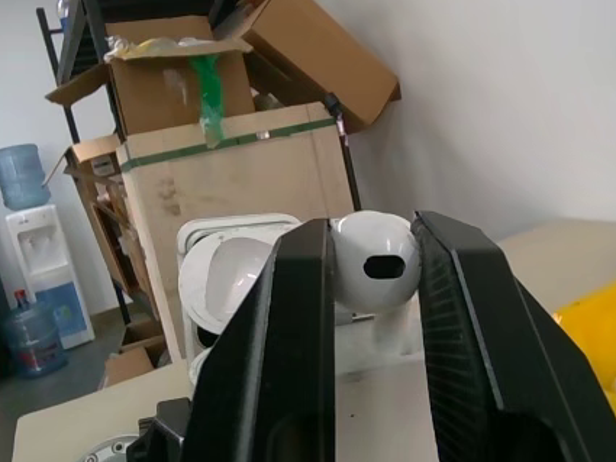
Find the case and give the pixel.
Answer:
(232,280)

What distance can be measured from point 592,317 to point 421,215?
0.363m

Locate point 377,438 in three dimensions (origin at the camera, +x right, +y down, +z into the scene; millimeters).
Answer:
(13, 39, 110)

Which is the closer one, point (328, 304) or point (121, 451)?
point (328, 304)

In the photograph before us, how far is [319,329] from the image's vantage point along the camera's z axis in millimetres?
66

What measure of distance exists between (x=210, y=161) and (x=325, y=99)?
245mm

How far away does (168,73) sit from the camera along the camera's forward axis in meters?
0.988

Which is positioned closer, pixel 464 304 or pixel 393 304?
pixel 464 304

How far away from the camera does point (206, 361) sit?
67mm

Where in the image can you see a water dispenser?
(29,265)

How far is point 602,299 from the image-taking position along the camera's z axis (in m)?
0.409

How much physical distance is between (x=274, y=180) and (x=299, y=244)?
3.196ft

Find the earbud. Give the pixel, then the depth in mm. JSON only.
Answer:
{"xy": [373, 265], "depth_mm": 94}

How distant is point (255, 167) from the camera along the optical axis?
3.393 ft

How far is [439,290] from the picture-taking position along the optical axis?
7.8cm

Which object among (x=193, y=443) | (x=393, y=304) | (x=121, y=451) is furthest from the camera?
(x=121, y=451)

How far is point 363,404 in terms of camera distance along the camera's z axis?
0.110 meters

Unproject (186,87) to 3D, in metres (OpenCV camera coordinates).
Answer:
(-0.212, -0.252, 1.002)

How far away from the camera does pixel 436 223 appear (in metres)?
0.090

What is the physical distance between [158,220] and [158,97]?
212mm
